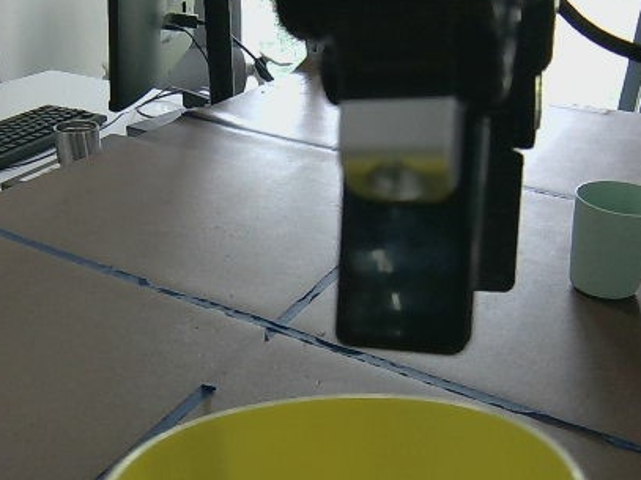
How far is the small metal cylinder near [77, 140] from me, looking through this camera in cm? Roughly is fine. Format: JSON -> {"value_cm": 92}
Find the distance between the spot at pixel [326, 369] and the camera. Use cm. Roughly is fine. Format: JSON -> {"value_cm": 53}
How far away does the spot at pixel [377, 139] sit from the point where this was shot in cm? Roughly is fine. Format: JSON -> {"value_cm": 14}
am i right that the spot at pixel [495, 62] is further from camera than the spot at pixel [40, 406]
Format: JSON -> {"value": false}
